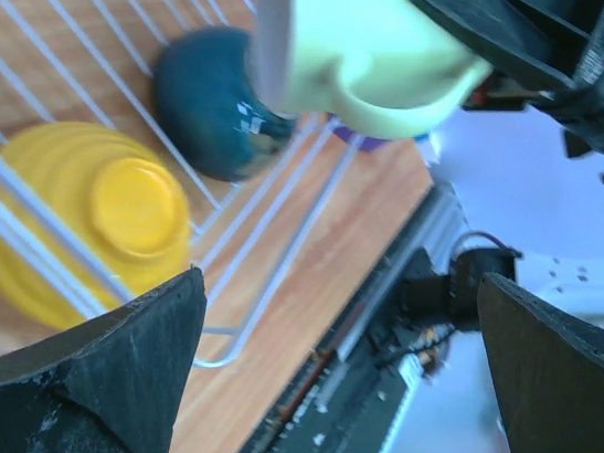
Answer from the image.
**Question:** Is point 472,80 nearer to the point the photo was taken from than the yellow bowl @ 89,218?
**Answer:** yes

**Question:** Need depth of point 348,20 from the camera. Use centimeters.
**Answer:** 17.4 centimeters

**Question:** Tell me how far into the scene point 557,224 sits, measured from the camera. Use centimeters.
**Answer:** 78.0 centimeters

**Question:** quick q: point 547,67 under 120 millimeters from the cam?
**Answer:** no

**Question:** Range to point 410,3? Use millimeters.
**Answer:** 177 millimeters

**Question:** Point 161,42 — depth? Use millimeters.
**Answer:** 402 millimeters

